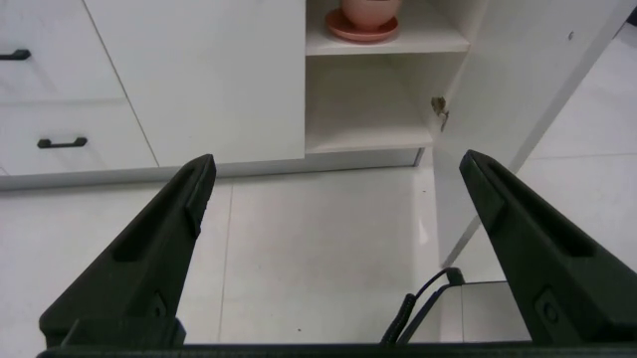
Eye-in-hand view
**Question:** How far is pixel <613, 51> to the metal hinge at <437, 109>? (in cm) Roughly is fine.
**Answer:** ~136cm

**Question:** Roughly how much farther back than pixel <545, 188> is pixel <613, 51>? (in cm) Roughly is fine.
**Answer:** ~53cm

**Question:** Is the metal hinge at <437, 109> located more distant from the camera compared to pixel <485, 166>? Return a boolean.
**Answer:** true

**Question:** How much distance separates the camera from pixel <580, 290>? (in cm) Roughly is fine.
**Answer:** ~7cm

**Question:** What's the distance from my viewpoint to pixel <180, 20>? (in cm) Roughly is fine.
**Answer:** ~58cm

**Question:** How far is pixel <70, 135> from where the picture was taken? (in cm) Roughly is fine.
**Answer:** ~73cm

